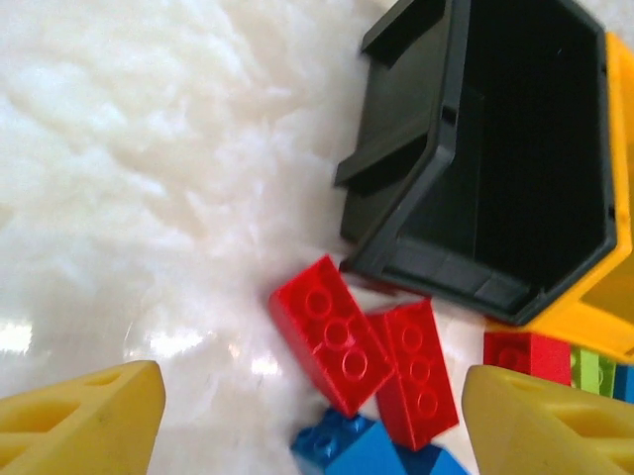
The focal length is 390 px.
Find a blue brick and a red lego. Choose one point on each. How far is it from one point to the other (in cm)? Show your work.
Blue brick: pixel (342, 445), depth: about 15.6 cm
Red lego: pixel (329, 333), depth: about 17.3 cm
Gap across the image: about 4.2 cm
Depth gap = 17.3 - 15.6 = 1.7 cm
Total distance = sqrt(gap across the image^2 + depth gap^2) = sqrt(4.2^2 + 1.7^2) = 4.5 cm
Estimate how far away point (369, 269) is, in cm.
16.9
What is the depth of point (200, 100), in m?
0.184
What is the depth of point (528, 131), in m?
0.244
